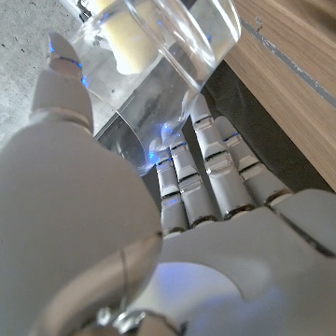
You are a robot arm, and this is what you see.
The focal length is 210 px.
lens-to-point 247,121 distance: 581 mm
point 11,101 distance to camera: 905 mm
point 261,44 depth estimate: 346 mm
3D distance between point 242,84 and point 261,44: 299 mm
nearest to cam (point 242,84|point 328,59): point 328,59
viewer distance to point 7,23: 722 mm
